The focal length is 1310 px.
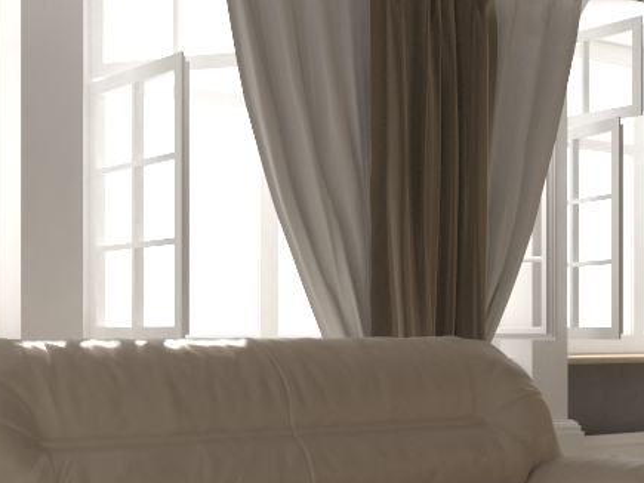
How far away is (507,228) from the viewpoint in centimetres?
474

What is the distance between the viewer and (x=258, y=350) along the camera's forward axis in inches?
135

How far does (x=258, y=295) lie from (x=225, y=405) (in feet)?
6.35

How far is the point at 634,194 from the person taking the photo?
633cm

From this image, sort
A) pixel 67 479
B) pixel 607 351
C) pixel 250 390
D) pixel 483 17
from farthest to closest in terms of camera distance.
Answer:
pixel 607 351, pixel 483 17, pixel 250 390, pixel 67 479

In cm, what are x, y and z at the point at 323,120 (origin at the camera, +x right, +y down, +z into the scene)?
(1, -39, 437)

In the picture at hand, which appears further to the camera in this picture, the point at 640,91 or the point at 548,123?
the point at 640,91

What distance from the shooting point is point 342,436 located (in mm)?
3354

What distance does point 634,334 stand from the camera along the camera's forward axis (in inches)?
247

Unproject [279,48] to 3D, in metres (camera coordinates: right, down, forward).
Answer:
(-0.13, -0.61, 4.27)

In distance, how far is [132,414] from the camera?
10.1 ft

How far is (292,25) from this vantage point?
14.0ft

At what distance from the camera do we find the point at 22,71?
418cm

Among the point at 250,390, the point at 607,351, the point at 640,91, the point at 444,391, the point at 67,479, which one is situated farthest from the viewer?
the point at 607,351

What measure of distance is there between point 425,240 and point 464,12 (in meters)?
0.84

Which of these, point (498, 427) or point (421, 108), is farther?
point (421, 108)

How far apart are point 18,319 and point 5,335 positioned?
120 millimetres

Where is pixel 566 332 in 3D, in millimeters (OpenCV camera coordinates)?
(1015, 377, 5388)

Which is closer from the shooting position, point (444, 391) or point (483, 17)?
point (444, 391)

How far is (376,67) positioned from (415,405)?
1.34 meters

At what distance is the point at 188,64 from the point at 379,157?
0.68m

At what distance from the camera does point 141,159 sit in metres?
4.52

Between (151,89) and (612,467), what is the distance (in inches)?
92.8
